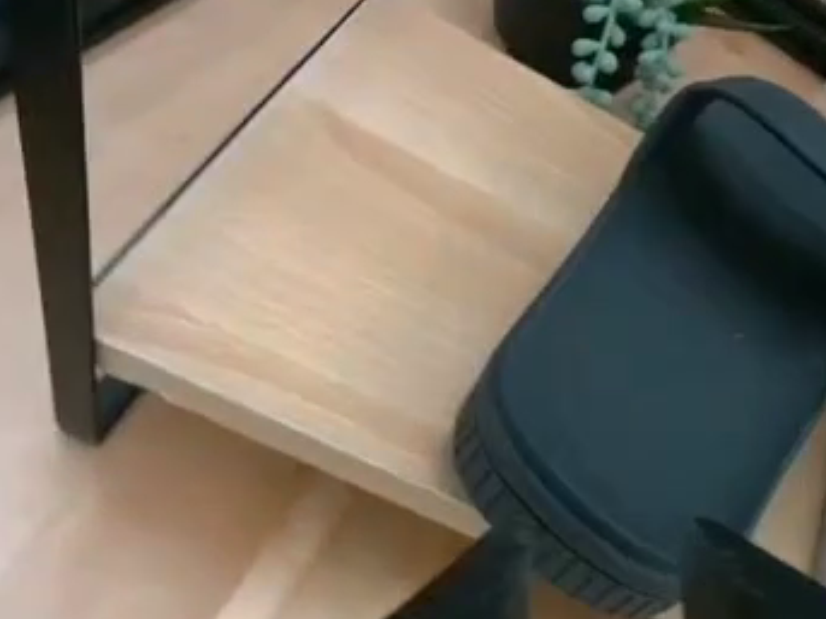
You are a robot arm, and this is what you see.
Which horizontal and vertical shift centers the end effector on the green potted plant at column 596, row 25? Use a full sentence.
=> To center the green potted plant at column 596, row 25 on the tool axis, the gripper moves 23mm to the right and 99mm up.
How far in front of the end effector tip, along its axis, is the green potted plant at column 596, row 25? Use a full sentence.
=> Only counting the approach direction, the green potted plant at column 596, row 25 is forward of the fingertip plane by 292mm.
